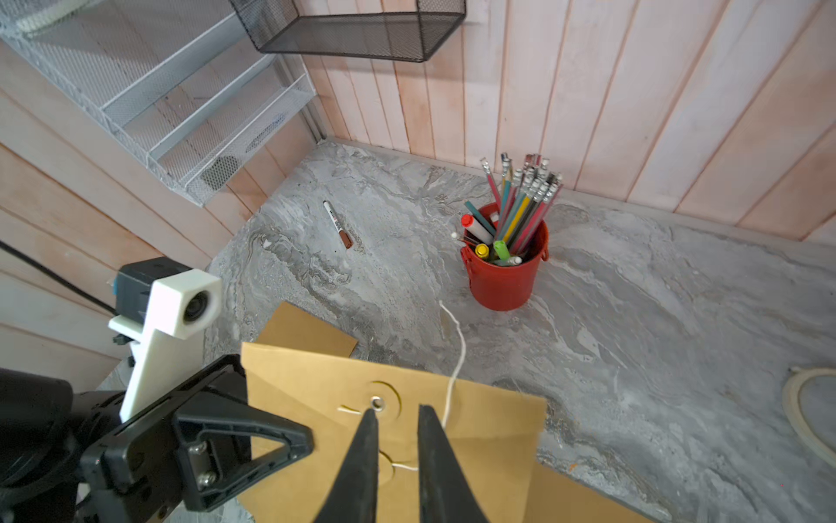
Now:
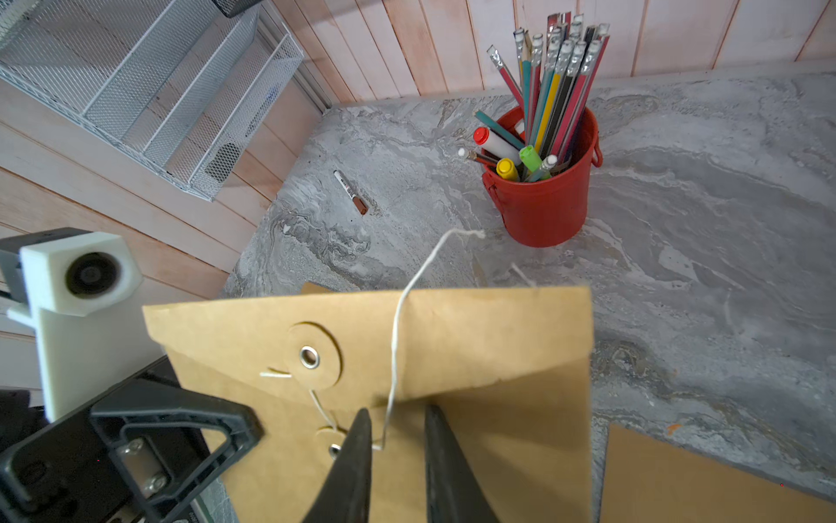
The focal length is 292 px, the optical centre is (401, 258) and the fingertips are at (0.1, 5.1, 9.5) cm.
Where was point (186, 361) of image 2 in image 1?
[269, 388]
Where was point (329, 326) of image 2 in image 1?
[397, 388]
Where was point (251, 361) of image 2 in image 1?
[329, 399]
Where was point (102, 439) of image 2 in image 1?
[178, 439]
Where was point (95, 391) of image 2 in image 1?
[157, 395]
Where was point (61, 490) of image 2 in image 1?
[142, 477]
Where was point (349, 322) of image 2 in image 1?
[412, 388]
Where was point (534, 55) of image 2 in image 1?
[514, 180]
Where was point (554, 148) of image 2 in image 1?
[517, 243]
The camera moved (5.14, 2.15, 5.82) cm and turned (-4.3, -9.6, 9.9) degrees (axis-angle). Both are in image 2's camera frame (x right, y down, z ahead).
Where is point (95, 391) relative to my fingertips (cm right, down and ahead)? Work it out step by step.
In image 1: (157, 395)
Lens distortion: small
Without the rotation = (157, 395) rotated by (4.3, 9.6, -9.9) degrees = (257, 387)
Parallax in x = 257 − 95 = 162 px
Pixels from centre = 257 − 401 = -144 px
Depth = (focal length × move right − pixels from centre × move ahead) / parallax = (292 × 5.14 − (-144) × 5.82) / 162 = (1500.88 − (-838.08)) / 162 = 2338.96 / 162 = 14.4 cm
Right of the camera ≈ -15.1 cm
Down from the camera ≈ 6.1 cm
From the fingertips = (right, down, depth) − fingertips = (-15.1, 6.1, 14.4) − (0.1, 5.1, 9.5) = (-15.2, 1.0, 4.9) cm
Is that point where the fingertips would close? no
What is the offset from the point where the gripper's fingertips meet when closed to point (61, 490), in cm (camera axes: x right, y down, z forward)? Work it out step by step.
In image 1: (142, 477)
Lens distortion: small
Without the rotation = (142, 477) rotated by (4.3, 9.6, -9.9) degrees = (260, 454)
Parallax in x = 260 − 61 = 199 px
Pixels from centre = 260 − 401 = -141 px
Depth = (focal length × move right − pixels from centre × move ahead) / parallax = (292 × 5.14 − (-141) × 5.82) / 199 = (1500.88 − (-820.62)) / 199 = 2321.5 / 199 = 11.7 cm
Right of the camera ≈ -13.6 cm
Down from the camera ≈ 8.7 cm
From the fingertips = (right, down, depth) − fingertips = (-13.6, 8.7, 11.7) − (0.1, 5.1, 9.5) = (-13.7, 3.6, 2.2) cm
Is that point where the fingertips would close? no
